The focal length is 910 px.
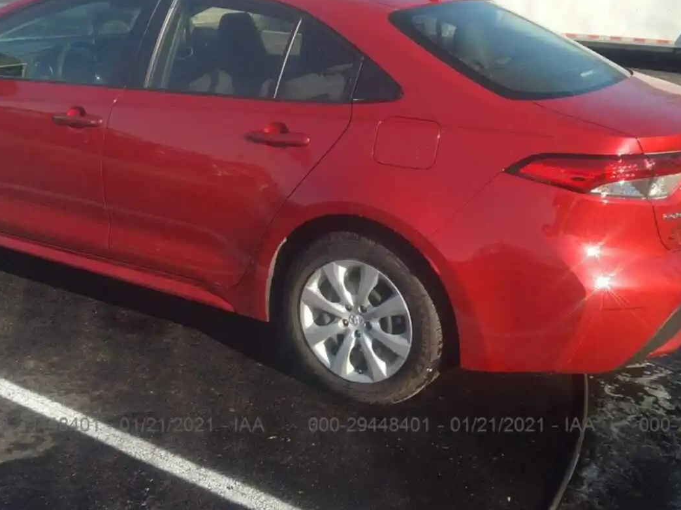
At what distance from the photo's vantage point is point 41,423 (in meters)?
3.51

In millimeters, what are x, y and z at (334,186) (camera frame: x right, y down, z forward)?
(-23, -263, 3454)

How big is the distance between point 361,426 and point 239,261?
0.84 m

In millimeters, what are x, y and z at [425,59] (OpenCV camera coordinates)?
(325, -751, 3473)

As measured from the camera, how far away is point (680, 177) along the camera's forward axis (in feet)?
10.9

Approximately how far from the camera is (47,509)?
3014 mm

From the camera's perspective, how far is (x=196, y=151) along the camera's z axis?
3769 millimetres

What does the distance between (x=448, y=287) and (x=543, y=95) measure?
799mm

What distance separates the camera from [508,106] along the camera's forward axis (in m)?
3.30

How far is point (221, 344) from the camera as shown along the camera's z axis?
424cm

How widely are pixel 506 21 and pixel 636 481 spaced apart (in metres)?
2.04

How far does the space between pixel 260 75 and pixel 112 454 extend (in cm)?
161

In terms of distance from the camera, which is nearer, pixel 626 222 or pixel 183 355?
pixel 626 222

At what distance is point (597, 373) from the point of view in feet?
12.6

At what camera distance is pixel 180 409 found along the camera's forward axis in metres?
3.67

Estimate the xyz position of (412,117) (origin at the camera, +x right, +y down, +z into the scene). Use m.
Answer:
(0.27, -0.52, 3.39)

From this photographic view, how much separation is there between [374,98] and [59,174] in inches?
64.0

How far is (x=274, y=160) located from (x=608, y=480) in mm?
1697

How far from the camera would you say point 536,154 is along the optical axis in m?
3.21

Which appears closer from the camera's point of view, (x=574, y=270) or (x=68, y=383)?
(x=574, y=270)

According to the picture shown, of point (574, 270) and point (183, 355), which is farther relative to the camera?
point (183, 355)
